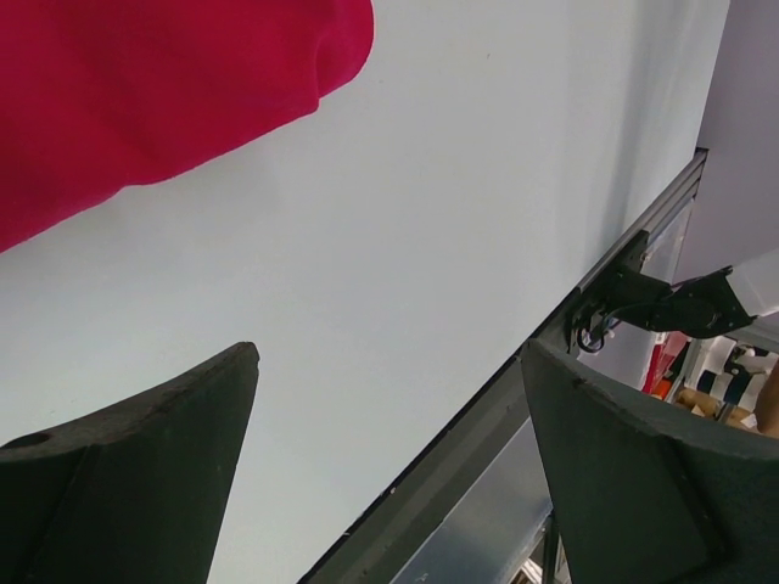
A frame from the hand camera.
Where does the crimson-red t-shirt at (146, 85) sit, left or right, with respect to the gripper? left
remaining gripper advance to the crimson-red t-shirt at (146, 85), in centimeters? 5.8 centimeters
